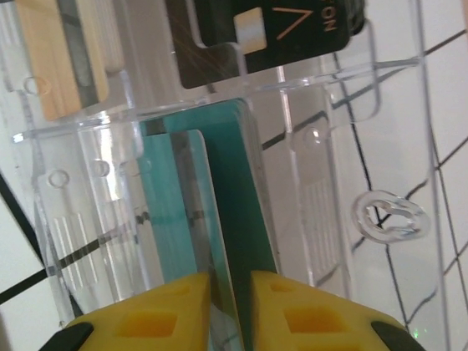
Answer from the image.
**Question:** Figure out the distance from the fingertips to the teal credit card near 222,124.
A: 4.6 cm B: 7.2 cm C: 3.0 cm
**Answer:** A

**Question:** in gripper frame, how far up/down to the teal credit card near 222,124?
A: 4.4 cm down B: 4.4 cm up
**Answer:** B

